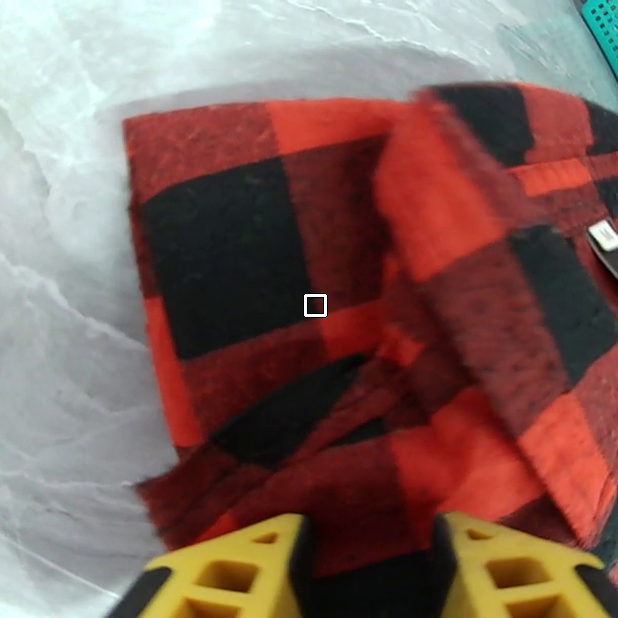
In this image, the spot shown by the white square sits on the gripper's left.
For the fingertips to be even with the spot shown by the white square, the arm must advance 4.3 centimeters.
